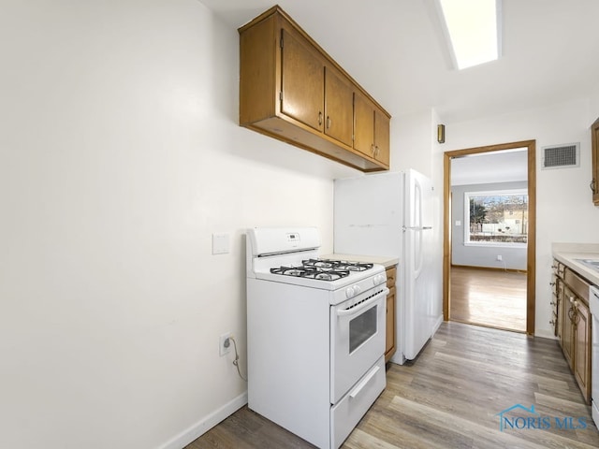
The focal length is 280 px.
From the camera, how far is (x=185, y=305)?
5.10ft

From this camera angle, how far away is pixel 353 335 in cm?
167

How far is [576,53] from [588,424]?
2.53 m

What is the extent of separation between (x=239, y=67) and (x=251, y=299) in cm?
152

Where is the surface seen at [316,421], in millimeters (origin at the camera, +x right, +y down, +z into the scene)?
(93, 1056, 1513)

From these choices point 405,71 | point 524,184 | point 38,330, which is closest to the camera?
point 38,330

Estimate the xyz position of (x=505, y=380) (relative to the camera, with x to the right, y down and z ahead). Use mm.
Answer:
(1597, 1206, 2186)

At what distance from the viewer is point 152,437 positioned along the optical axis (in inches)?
55.2

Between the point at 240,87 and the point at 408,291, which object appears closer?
the point at 240,87

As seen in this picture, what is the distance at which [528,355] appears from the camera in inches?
102

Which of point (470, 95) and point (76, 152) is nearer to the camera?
point (76, 152)

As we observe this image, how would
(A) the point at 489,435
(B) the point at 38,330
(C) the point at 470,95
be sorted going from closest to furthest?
(B) the point at 38,330 → (A) the point at 489,435 → (C) the point at 470,95

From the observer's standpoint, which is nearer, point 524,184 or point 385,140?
point 385,140

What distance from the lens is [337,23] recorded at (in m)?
1.79

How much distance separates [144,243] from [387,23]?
1.94m

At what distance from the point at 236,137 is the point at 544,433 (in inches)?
100

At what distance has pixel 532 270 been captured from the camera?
121 inches

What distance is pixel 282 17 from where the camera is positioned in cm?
168

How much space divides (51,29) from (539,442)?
305cm

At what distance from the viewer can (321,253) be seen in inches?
105

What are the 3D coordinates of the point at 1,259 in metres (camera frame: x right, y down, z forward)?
(-1.05, 0.12, 0.99)

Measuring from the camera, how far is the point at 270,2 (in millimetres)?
1609

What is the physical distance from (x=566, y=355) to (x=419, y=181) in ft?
6.27
